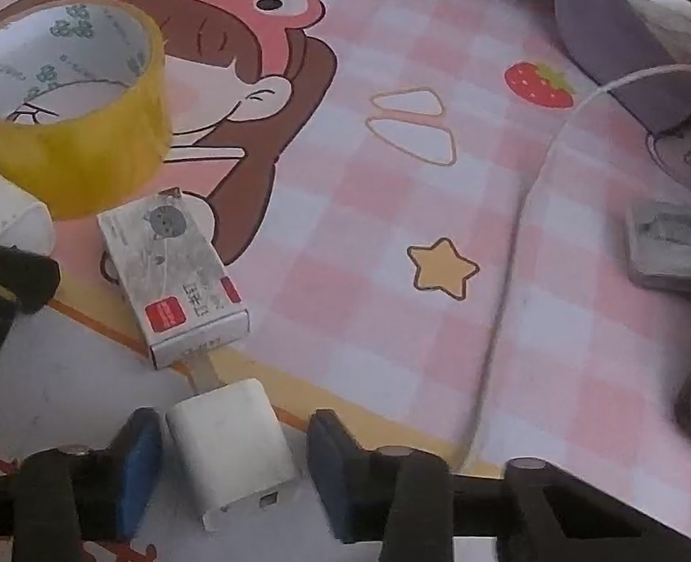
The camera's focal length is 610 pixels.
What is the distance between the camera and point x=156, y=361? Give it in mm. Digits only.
164

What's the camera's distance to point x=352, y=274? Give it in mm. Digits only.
199

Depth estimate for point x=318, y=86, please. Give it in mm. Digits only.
255

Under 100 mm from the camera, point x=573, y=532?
yes

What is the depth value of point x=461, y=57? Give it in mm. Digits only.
284

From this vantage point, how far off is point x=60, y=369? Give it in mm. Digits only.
163

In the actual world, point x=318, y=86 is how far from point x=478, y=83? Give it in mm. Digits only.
77

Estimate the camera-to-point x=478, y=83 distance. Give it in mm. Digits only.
272

